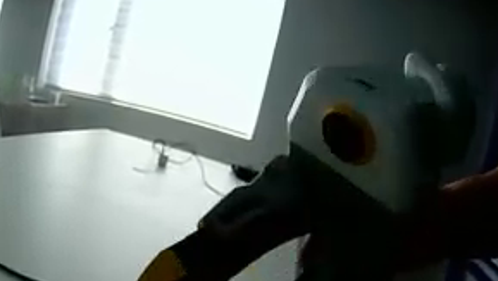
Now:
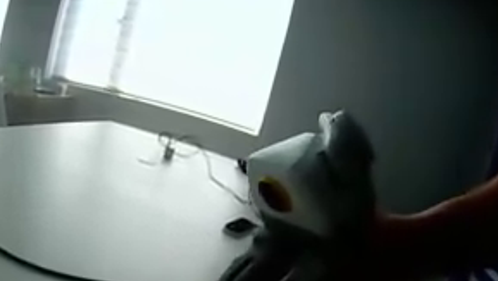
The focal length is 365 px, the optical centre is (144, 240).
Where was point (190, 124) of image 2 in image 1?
[184, 131]
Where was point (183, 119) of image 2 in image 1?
[177, 126]
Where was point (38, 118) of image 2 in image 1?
[33, 127]
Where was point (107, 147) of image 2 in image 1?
[102, 156]
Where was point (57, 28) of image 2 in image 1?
[49, 36]
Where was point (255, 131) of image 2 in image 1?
[249, 136]
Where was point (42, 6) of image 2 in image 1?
[33, 14]
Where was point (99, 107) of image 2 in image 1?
[92, 115]
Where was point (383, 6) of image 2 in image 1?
[374, 7]
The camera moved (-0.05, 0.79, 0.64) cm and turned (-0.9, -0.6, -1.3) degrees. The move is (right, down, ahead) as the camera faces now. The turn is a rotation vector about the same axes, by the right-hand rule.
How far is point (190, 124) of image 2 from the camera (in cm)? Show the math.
Match in image 1: (184, 131)
Lens distortion: small
Corrected for the turn = (184, 131) rotated by (0.9, 0.6, 1.3) degrees = (191, 126)
Parallax in y = 126 - 124 = 2 px, too small to triangulate
Estimated depth ≈ 244.5 cm
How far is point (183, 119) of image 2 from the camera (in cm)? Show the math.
Match in image 1: (177, 126)
Lens distortion: too large to triangulate
Estimated depth ≈ 245.7 cm
